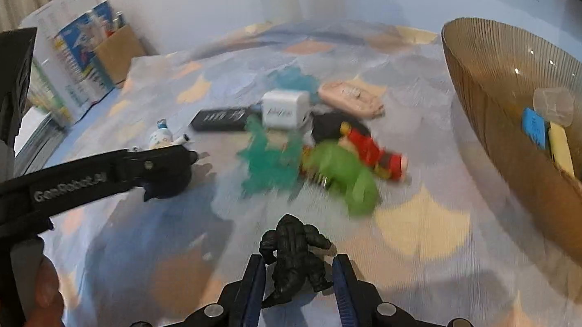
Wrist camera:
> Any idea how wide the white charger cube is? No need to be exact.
4 cm
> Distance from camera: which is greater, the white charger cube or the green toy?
the white charger cube
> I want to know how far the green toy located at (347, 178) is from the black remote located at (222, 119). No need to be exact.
13 cm
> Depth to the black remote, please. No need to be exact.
21 cm
